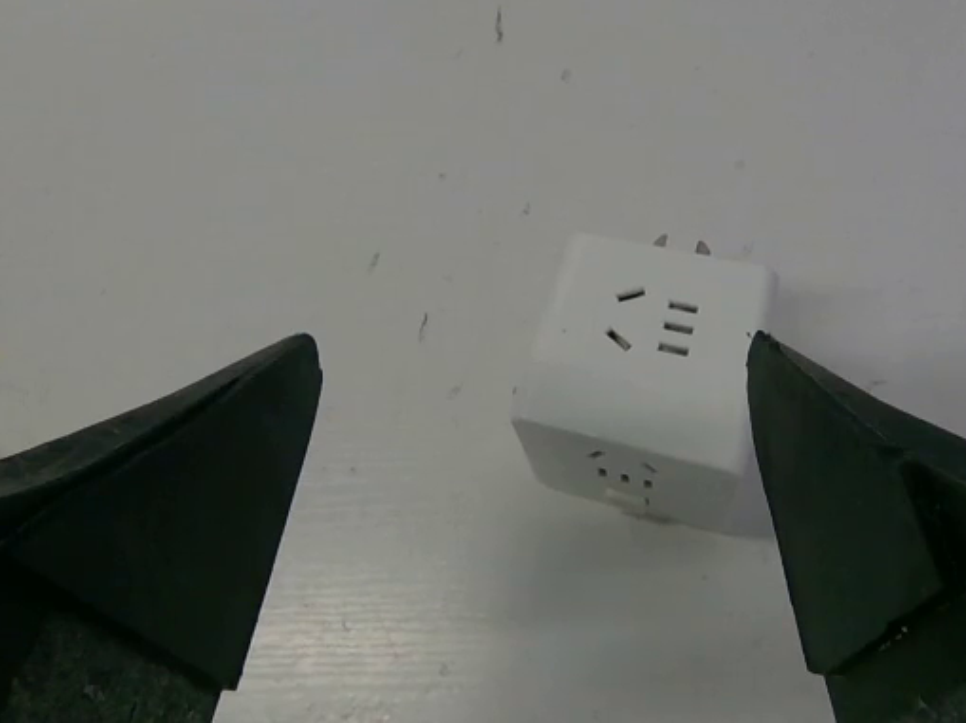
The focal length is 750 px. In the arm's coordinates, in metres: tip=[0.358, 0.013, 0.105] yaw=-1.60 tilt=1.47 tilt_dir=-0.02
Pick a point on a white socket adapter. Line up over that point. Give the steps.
White socket adapter: at (629, 399)
Going straight down, the gripper lands at: (560, 448)
Offset right in the image ~ 0.019 m
Offset up in the image ~ 0.009 m
Image right, in the arm's axes = (cos(yaw), sin(yaw)) = (cos(-1.60), sin(-1.60)) = (-0.029, -1.000)
Image up, in the arm's axes = (-sin(yaw), cos(yaw)) = (1.000, -0.029)
Move = offset right * image right + offset up * image up = 0.019 * (-0.029, -1.000) + 0.009 * (1.000, -0.029) = (0.008, -0.019) m
Target = tip + move = (0.358, 0.013) + (0.008, -0.019) = (0.366, -0.006) m
Length of the move = sqrt(0.008**2 + (-0.019)**2) = 0.021 m
Already lined up (within 0.02 m)? 0.021 >= 0.02, so no
